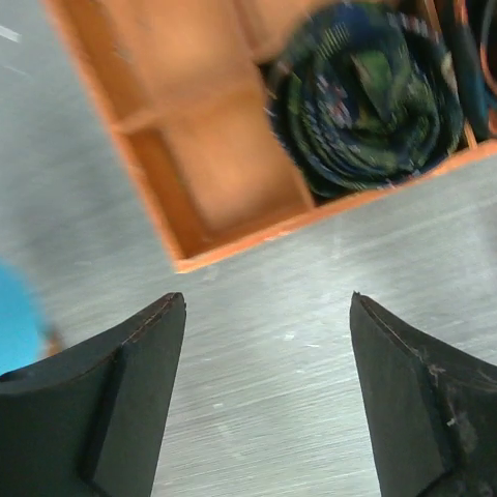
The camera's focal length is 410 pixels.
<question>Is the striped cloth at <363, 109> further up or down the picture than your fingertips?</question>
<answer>up</answer>
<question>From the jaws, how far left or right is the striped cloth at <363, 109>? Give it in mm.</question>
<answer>right by 44 mm</answer>
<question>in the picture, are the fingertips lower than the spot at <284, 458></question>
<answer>no</answer>
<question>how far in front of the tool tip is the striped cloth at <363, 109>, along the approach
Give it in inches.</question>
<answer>about 3.4 in</answer>
